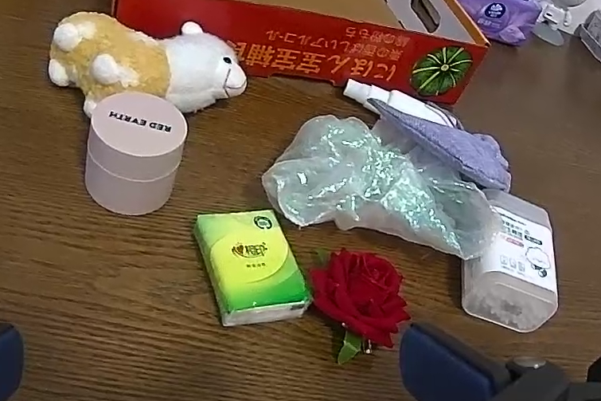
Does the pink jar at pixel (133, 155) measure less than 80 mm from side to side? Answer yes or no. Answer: Yes.
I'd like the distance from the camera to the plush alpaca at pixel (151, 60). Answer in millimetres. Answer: 371
